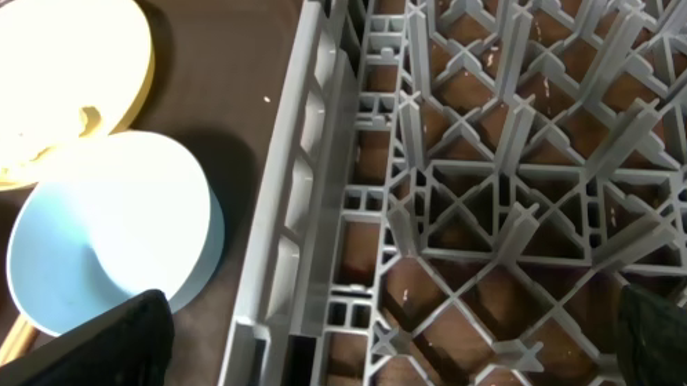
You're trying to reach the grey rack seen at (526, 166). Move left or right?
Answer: right
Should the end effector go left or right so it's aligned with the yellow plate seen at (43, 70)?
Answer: left
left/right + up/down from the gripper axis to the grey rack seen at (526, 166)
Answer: right 0.085 m, down 0.043 m
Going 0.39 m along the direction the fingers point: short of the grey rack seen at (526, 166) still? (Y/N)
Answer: N
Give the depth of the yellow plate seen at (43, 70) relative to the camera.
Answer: ~0.362 m
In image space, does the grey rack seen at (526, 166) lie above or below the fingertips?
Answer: above
